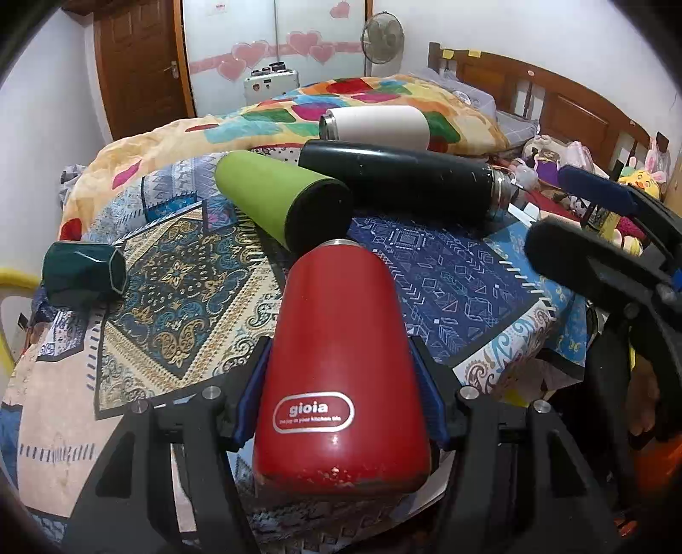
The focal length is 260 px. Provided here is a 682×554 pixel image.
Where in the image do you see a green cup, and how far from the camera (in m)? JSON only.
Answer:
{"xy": [281, 196], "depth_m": 0.172}

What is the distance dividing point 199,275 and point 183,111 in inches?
102.27

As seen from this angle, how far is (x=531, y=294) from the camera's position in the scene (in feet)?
0.57

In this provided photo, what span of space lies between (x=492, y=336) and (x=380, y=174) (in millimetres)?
162

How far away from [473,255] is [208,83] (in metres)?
2.12

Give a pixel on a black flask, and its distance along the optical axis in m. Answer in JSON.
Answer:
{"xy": [405, 179], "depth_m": 0.217}

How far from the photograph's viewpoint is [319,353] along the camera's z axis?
0.264 feet

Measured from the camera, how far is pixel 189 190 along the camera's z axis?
16.24 inches

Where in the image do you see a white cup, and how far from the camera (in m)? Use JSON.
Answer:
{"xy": [375, 121], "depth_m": 0.277}

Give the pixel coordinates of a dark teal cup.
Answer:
[81, 272]

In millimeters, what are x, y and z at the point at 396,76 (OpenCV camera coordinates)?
(282, -1033, 1054)

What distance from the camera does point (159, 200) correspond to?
396 mm

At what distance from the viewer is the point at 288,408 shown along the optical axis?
6.8 cm

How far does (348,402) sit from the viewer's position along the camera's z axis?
6.6cm

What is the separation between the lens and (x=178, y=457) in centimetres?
9.9

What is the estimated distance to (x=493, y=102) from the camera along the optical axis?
0.85 meters

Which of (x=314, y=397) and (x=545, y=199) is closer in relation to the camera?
(x=314, y=397)

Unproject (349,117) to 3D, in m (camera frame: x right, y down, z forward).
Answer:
(0.009, -0.187, 0.271)

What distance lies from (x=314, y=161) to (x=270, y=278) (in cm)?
11.8

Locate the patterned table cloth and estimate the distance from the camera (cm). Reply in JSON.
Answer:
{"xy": [179, 272], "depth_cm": 20.6}

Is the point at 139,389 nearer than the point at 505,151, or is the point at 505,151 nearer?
the point at 139,389

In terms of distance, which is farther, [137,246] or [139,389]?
[137,246]
